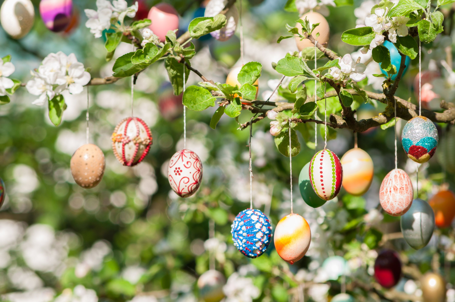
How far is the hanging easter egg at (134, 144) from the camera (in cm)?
134.1
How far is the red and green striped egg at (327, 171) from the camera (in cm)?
124.9
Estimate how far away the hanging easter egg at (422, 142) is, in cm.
124.0
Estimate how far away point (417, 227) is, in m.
1.345
